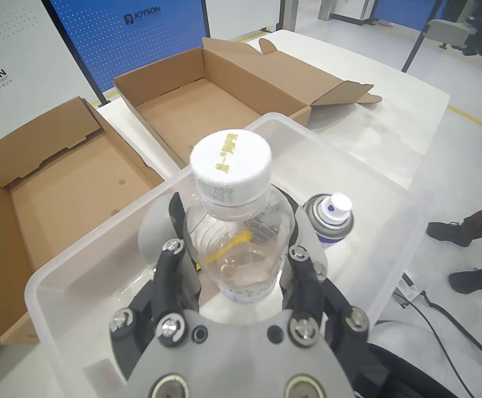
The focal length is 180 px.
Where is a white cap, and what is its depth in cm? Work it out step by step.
Pixel: (333, 209)
Edges: (324, 220), (347, 196)
Size in the image = sqrt((347 - 324)**2 + (220 - 196)**2) = 33 px
Physical size ~ 2.4 cm
Depth = focal length * physical size / size in the image = 180 * 2.4 / 33 = 13.1 cm
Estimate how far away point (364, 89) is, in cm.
33.2
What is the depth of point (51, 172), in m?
0.306
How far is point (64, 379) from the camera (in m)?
0.100
